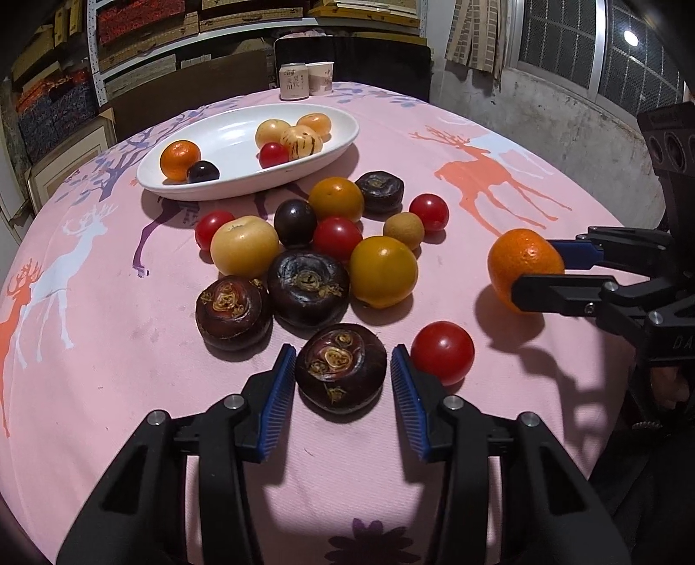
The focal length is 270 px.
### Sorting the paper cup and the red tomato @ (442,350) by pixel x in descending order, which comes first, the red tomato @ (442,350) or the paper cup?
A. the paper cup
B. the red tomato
B.

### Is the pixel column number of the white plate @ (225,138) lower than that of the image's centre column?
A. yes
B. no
A.

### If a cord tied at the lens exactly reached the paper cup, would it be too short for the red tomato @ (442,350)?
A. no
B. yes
A.

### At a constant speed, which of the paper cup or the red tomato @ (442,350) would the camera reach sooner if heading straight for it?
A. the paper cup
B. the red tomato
B.

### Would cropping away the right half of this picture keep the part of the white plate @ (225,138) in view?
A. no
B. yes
B.

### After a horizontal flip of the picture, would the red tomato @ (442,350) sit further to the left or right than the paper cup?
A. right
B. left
B.

